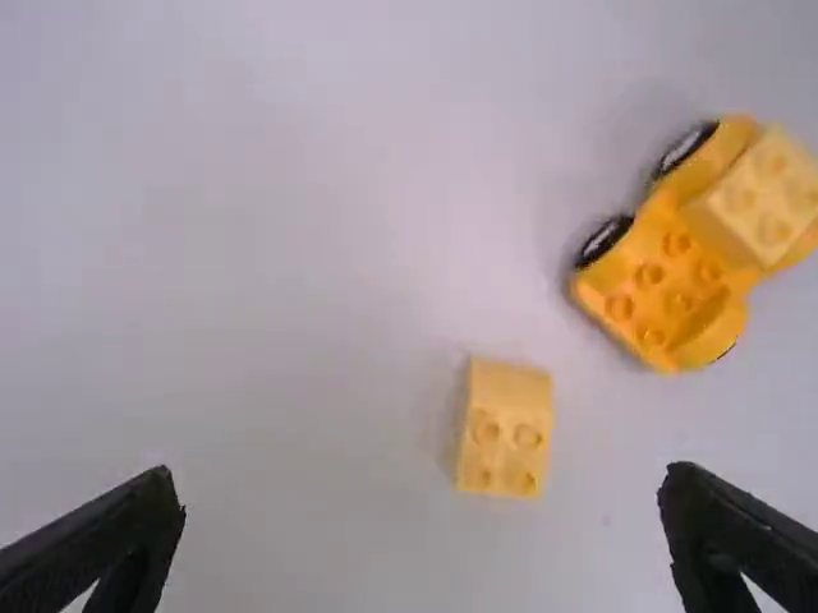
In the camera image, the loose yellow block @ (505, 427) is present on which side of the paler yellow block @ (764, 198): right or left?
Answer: Left
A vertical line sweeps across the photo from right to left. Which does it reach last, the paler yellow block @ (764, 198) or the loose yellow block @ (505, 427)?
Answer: The loose yellow block
